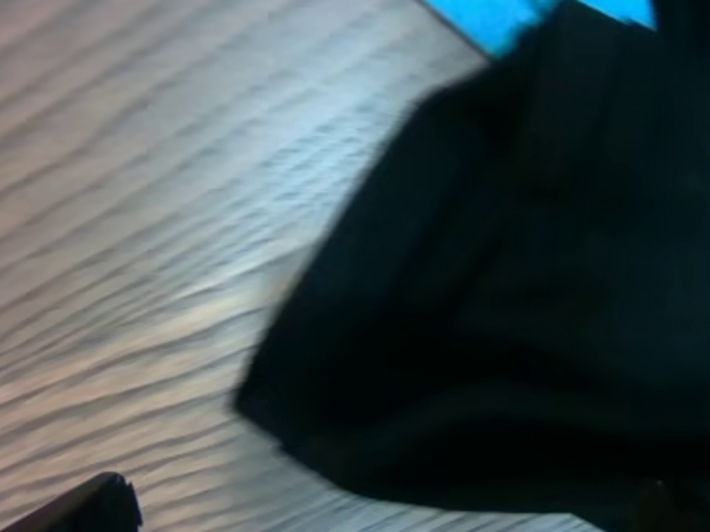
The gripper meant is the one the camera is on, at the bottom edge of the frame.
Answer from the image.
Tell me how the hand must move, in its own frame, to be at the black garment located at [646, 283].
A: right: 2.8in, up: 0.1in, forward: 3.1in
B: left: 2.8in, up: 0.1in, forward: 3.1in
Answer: A: right: 2.8in, up: 0.1in, forward: 3.1in
